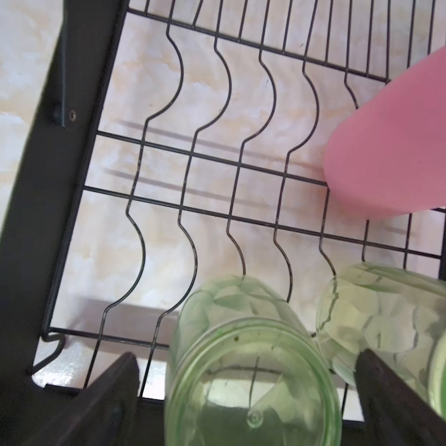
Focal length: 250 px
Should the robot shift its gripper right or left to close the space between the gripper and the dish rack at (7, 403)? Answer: left
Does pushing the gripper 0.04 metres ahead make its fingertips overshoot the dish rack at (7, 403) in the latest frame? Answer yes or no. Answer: yes
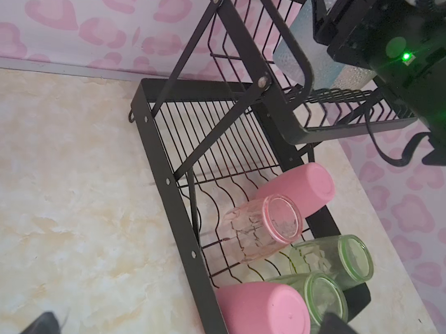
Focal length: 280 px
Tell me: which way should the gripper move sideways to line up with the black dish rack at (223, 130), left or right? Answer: right
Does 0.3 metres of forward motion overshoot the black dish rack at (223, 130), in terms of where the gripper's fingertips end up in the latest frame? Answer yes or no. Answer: yes
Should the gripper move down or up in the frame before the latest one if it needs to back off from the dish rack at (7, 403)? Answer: up
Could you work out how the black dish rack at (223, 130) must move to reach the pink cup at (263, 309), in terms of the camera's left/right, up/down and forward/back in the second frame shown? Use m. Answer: 0.042 metres right, 0.169 metres down, 0.002 metres forward
